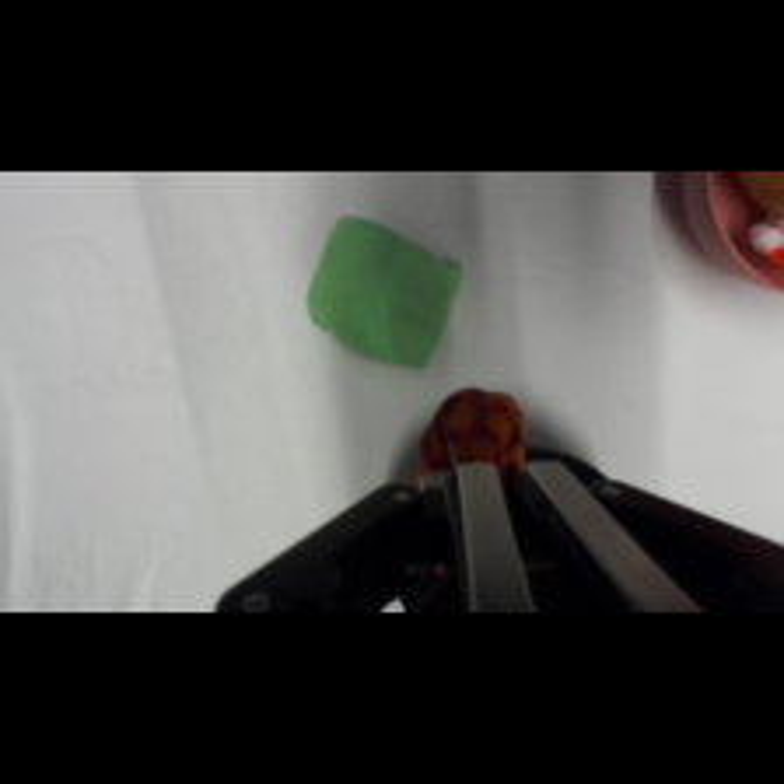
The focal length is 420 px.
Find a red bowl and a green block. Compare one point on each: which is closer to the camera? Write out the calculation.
Red bowl: pixel (712, 190), depth ≈ 24.4 cm
Green block: pixel (379, 292), depth ≈ 28.9 cm
Compare the depths: 24.4 < 28.9
Answer: red bowl
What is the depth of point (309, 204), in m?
0.306
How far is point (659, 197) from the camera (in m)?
0.300
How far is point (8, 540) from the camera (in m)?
0.371
